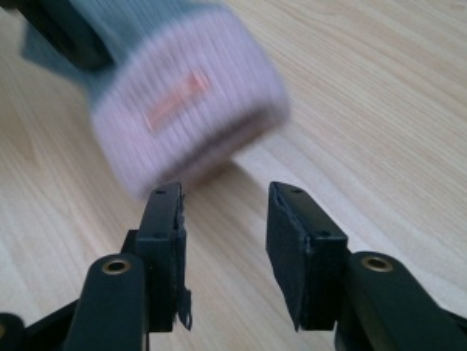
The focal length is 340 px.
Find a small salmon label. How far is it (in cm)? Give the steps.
Position in the image: (193, 86)
Opposite edges: (147, 124), (205, 75)
Span in the image = √((205 - 147)² + (124 - 75)²) = 76 px
Real span ≈ 3.1 cm
Distance = focal length × real span / span in the image = 340 × 3.1 / 76 = 13.9 cm
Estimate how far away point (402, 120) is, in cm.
20.3
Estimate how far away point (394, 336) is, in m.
0.05
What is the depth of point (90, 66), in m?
0.15
